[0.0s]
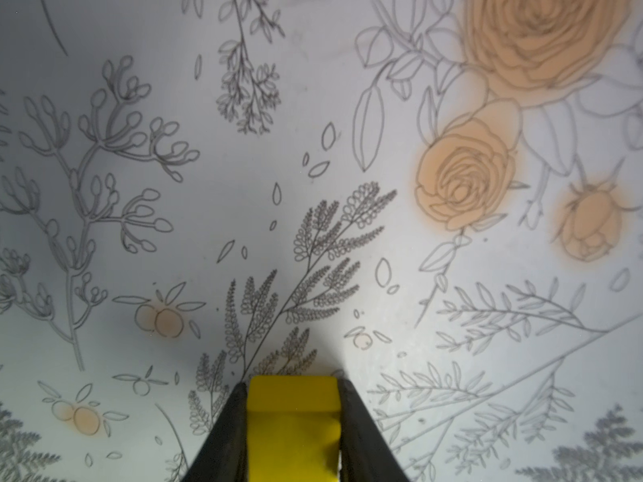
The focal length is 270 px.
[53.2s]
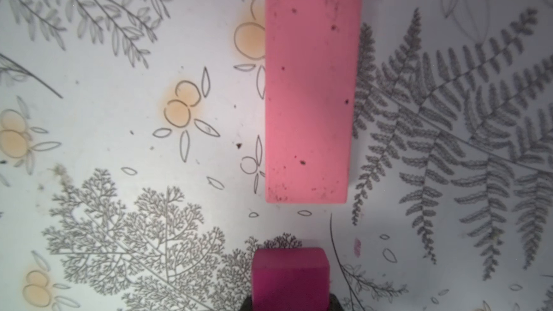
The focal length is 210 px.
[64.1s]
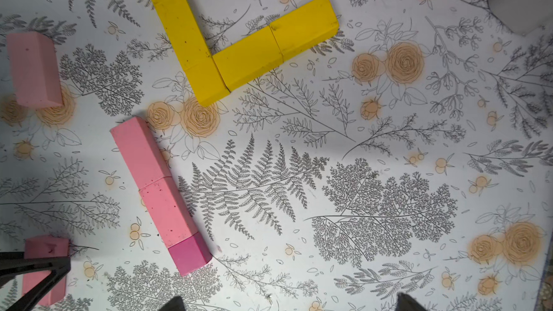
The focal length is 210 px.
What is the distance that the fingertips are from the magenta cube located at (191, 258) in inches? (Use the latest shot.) about 6.0 inches
